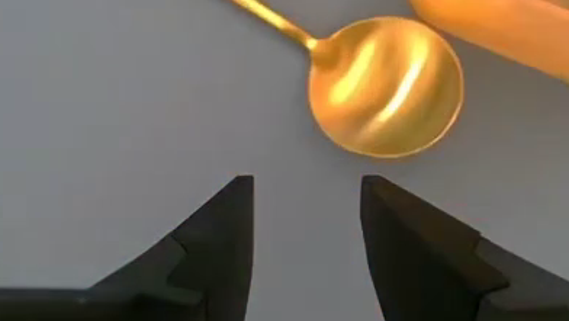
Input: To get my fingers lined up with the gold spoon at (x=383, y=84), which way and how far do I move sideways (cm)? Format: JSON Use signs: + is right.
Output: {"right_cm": 3.5}
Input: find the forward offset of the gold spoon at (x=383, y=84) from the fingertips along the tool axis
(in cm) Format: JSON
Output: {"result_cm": 7.2}
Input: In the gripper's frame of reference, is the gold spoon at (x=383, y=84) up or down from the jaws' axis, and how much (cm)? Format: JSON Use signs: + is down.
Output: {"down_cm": -0.5}
